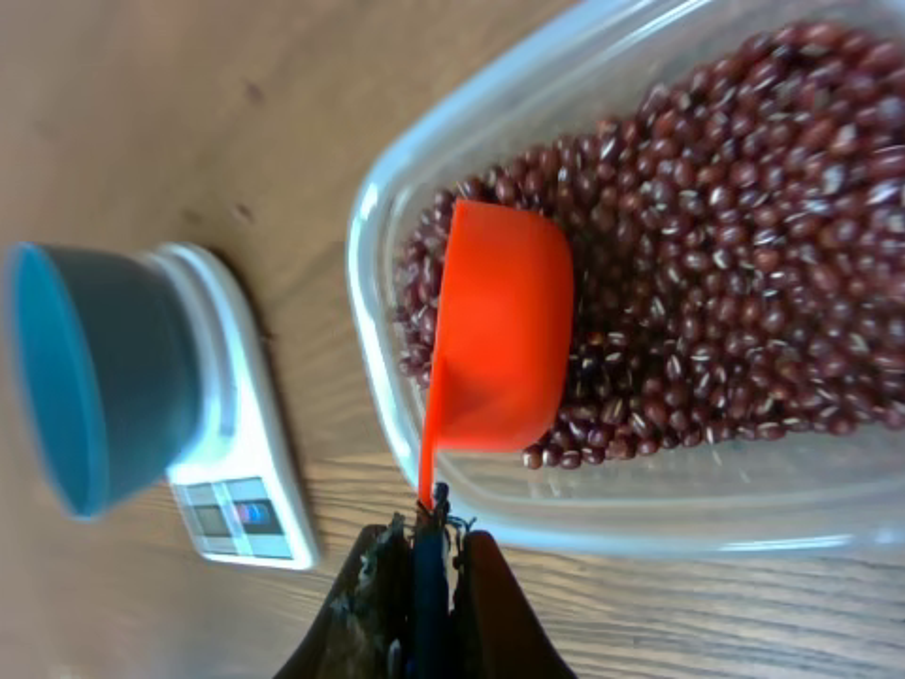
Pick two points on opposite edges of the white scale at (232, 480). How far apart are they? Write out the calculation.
Physical span ≈ 21.8 cm
Edge pixels: (169, 243), (256, 564)
Span in the image = √((256 − 169)² + (564 − 243)²) = 333 px
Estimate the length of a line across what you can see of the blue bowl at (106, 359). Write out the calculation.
Physical span ≈ 13.8 cm
Edge pixels: (78, 249), (138, 490)
Span in the image = √((138 − 78)² + (490 − 249)²) = 248 px
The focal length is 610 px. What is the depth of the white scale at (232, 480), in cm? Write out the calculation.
Distance from the camera = focal length × physical span ÷ span in the image = 610 × 21.8 ÷ 333 = 39.9 cm
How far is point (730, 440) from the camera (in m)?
0.159
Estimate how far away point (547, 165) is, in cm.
17.3
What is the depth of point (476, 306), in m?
0.131
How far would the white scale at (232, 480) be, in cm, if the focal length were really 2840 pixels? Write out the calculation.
Distance from the camera = focal length × physical span ÷ span in the image = 2840 × 21.8 ÷ 333 = 185.9 cm
